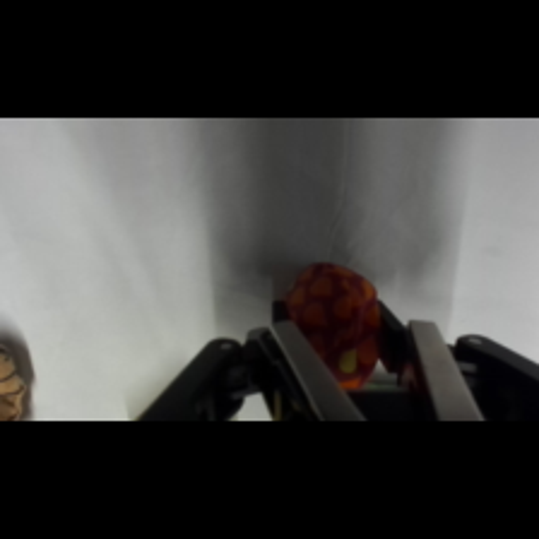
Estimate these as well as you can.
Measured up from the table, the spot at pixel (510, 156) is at 0 millimetres.
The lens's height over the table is 167 millimetres.
